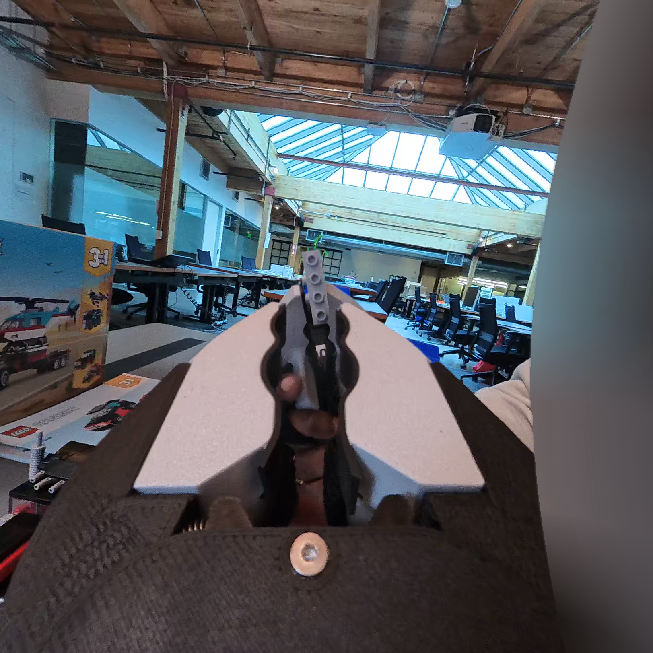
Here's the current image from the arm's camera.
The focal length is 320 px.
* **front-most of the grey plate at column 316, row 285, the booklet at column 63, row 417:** The grey plate
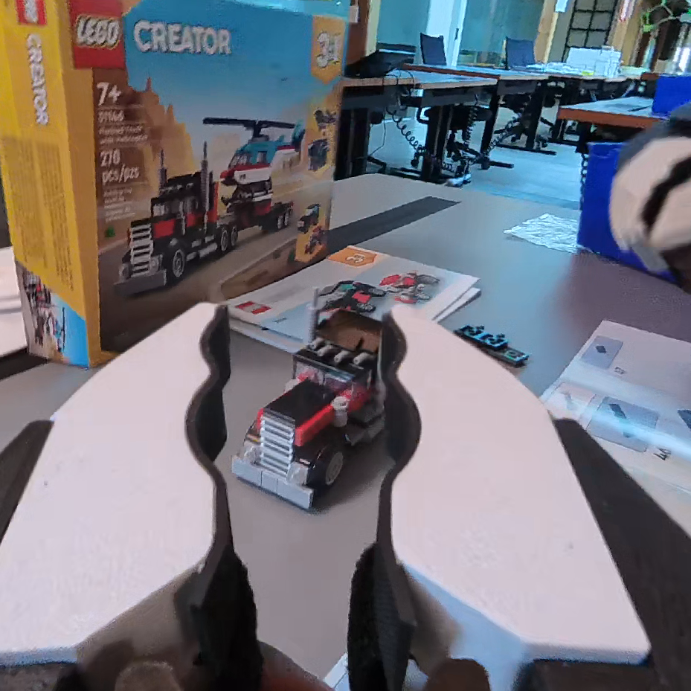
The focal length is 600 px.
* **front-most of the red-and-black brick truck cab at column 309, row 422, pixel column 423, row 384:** Pixel column 423, row 384
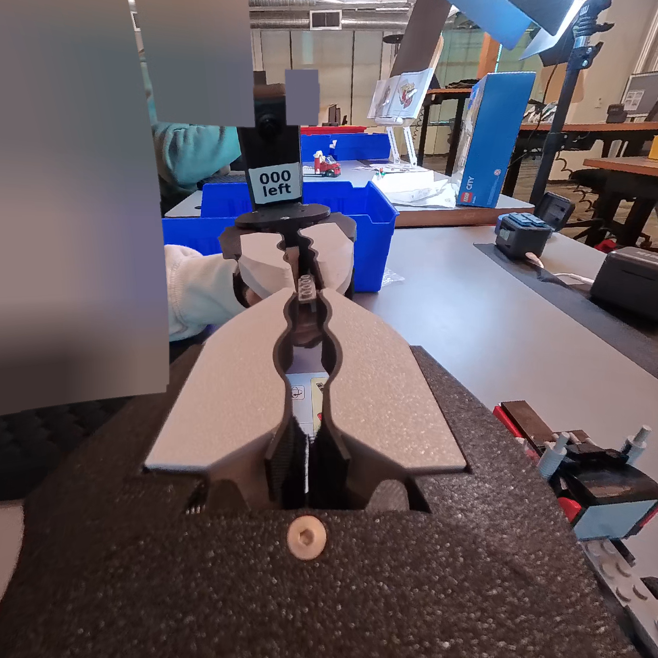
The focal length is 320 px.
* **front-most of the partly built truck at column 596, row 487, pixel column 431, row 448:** Pixel column 431, row 448
